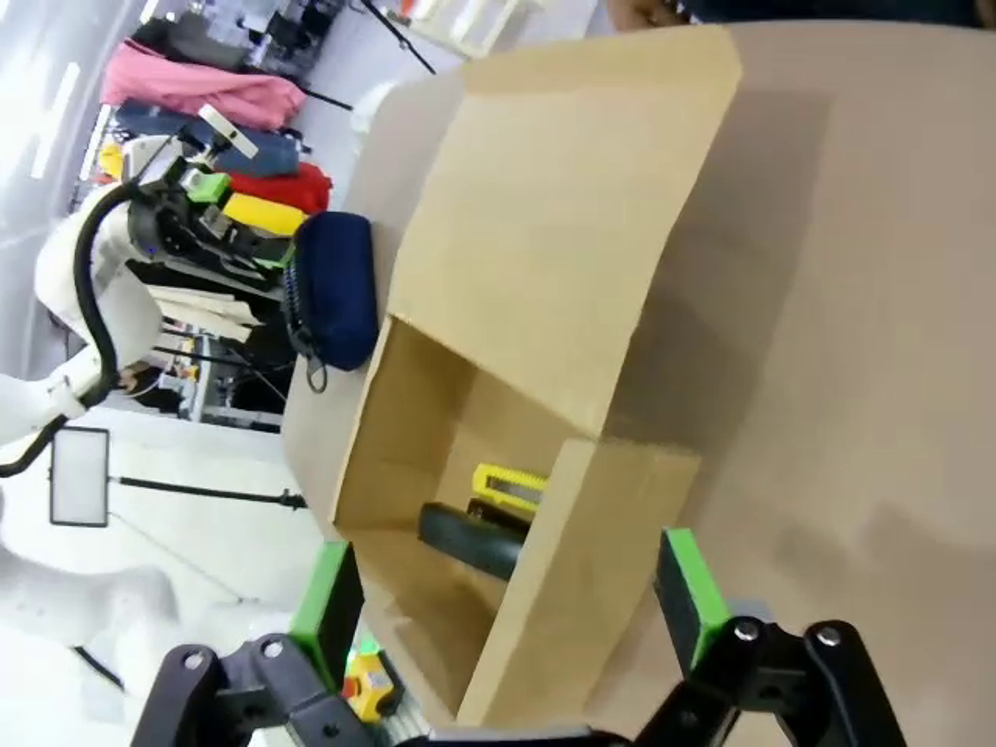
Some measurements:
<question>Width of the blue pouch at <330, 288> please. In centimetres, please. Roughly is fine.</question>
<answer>Roughly 11 cm.</answer>
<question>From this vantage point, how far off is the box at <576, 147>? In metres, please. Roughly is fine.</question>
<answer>Roughly 0.28 m.</answer>
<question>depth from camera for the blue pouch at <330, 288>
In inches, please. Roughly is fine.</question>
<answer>Roughly 25 in.</answer>
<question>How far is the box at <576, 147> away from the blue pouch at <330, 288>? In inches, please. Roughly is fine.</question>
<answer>Roughly 17 in.</answer>
